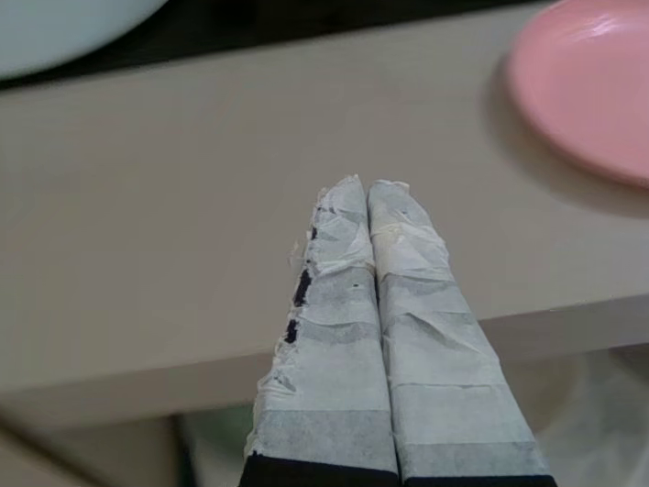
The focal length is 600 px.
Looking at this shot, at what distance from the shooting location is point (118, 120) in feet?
1.51

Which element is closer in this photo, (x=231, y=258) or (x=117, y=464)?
(x=231, y=258)

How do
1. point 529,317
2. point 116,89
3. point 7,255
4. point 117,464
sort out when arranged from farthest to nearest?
point 117,464, point 116,89, point 7,255, point 529,317

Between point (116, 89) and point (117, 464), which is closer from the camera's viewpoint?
point (116, 89)

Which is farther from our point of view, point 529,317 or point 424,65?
point 424,65

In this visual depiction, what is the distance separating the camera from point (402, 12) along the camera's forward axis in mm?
500

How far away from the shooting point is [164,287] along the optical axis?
14.54 inches

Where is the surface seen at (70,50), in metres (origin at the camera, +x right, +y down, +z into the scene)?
(-0.213, -0.161, 0.493)

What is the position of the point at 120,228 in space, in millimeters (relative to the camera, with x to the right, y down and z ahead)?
(-138, -10, 400)

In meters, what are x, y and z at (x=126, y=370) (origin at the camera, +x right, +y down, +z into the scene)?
(-0.114, 0.073, 0.341)

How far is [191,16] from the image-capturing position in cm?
52.8

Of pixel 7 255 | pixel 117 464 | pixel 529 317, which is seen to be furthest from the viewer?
pixel 117 464

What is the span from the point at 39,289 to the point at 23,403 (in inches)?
2.79

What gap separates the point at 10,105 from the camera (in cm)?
48.8

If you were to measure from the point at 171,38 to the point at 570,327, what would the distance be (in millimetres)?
393

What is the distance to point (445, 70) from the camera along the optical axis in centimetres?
45.3

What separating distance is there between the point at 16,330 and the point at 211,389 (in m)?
0.13

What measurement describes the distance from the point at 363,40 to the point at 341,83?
0.176 feet

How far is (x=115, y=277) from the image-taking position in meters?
0.38

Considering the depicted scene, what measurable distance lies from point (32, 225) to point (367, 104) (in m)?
0.25

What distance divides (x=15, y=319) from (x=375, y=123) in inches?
10.77

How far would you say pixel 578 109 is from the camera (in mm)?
413

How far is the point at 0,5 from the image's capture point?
1.471 feet
